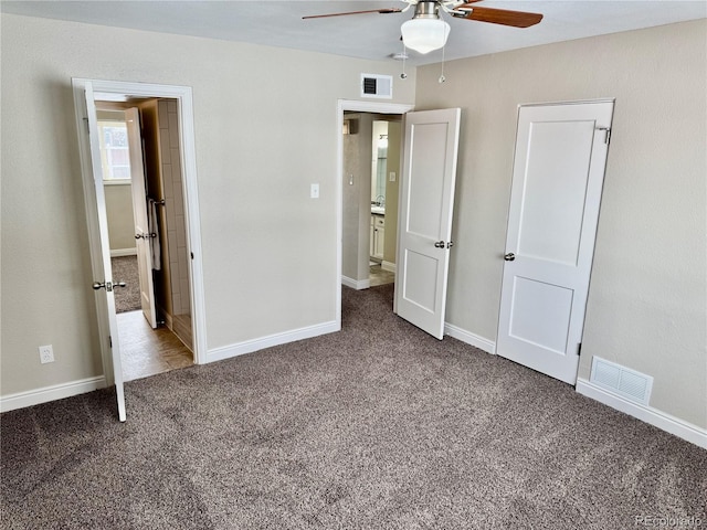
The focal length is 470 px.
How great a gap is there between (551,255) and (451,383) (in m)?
1.22

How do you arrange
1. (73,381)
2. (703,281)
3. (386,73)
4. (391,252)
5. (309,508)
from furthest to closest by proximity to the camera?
1. (391,252)
2. (386,73)
3. (73,381)
4. (703,281)
5. (309,508)

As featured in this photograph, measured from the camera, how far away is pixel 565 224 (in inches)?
133

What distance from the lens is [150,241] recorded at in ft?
14.7

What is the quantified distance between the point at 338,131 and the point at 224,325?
191 centimetres

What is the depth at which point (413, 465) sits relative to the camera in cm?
261

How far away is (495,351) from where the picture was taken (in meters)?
4.02

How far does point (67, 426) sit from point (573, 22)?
154 inches

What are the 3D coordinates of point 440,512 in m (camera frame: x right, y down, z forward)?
(0.42, 1.21, 2.27)

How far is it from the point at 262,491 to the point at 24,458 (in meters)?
1.39

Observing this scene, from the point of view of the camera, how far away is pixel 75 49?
288 centimetres

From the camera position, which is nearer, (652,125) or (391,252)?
(652,125)

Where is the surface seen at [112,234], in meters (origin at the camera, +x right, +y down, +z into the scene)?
(-3.78, -0.48, 7.29)

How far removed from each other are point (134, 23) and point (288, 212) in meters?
1.70

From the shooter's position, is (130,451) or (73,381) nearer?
(130,451)

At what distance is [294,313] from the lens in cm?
421

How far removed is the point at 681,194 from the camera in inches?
109

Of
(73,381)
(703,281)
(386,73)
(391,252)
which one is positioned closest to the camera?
(703,281)

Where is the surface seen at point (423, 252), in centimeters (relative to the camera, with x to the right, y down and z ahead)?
(66, -12, 436)

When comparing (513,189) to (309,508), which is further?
(513,189)

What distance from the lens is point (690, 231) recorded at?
2732mm

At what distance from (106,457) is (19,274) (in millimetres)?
1310

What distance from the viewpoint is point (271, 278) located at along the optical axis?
399 cm
